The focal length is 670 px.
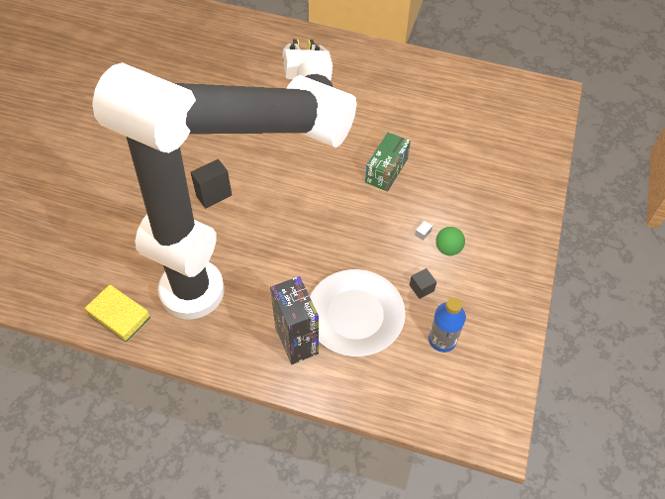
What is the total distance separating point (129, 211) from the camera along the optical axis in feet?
5.225

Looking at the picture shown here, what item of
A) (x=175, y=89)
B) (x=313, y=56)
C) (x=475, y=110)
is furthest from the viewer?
(x=475, y=110)

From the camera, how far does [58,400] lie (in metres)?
2.269

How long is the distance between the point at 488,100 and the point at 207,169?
801 millimetres

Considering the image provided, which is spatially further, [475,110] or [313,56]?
[475,110]

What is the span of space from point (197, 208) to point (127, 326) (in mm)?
347

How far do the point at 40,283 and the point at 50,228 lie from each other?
0.491 feet

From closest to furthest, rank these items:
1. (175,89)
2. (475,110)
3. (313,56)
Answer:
(175,89) < (313,56) < (475,110)

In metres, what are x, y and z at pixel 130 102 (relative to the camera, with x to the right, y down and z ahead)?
(-0.297, -0.216, 0.991)

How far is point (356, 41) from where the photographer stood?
1954 mm

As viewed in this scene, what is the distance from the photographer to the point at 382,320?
1.432 metres

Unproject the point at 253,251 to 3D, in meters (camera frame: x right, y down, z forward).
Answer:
(-0.180, 0.006, 1.532)

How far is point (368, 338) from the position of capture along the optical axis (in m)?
1.406

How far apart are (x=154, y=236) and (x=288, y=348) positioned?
0.337m

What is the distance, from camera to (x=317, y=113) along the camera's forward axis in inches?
48.29

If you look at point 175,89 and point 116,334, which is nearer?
point 175,89

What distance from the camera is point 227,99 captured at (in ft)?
3.600

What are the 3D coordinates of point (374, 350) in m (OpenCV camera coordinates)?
(0.087, 0.210, 1.378)

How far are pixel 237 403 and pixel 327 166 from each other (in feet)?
3.236

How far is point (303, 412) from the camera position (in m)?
1.320

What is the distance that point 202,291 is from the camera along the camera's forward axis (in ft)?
4.646

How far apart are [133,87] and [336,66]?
986 mm
